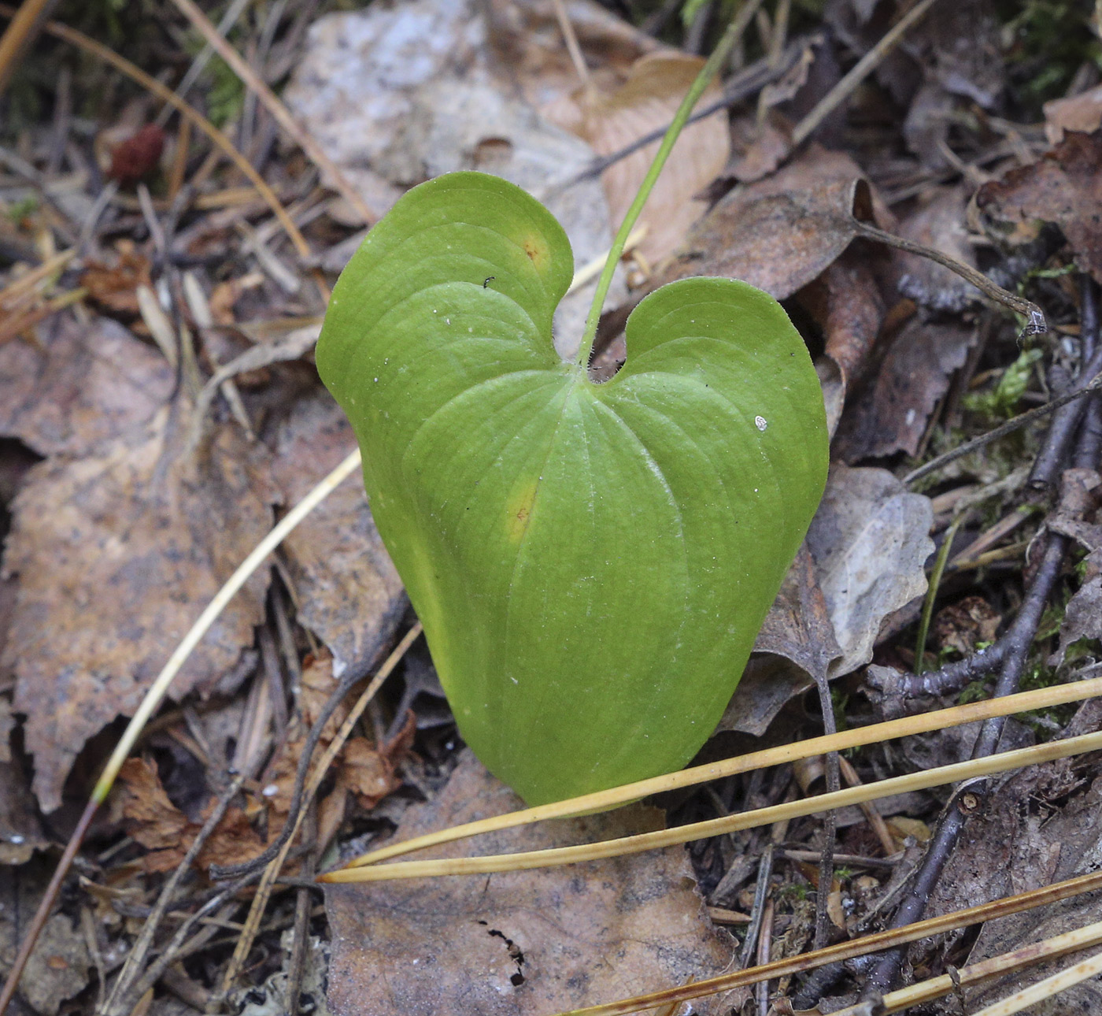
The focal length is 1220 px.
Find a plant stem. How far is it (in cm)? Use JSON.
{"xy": [933, 594], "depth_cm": 11.2}
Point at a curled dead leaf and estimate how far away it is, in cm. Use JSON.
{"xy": [779, 226], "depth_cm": 12.6}
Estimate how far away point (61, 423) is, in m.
0.149
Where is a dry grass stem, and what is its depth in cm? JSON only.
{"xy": [305, 807], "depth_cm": 11.9}
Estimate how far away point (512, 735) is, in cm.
10.4
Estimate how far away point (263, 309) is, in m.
0.157
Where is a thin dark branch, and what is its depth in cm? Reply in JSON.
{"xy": [982, 748], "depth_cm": 10.1}
